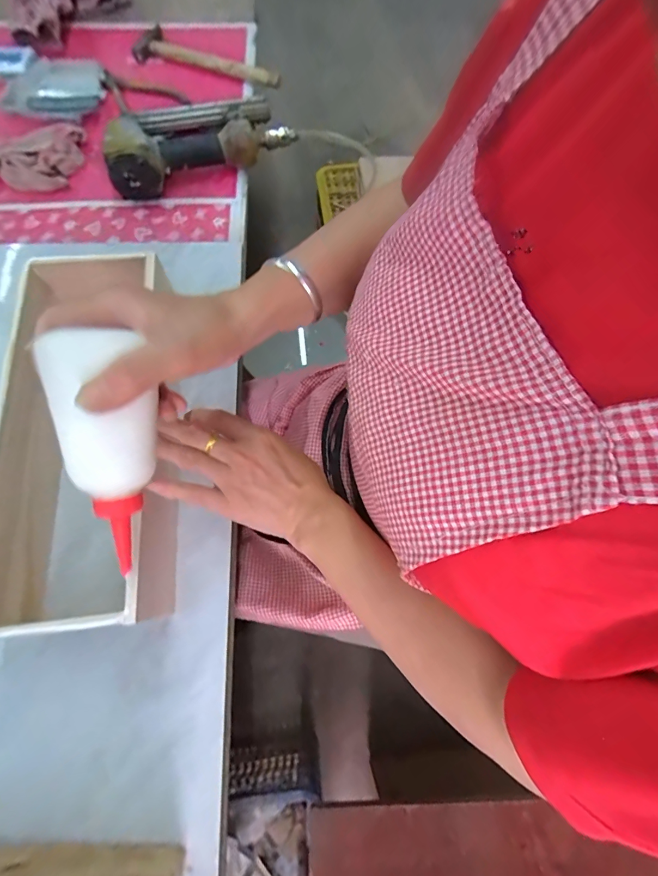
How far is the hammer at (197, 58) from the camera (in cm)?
63.7
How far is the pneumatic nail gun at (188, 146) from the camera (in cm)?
54.7
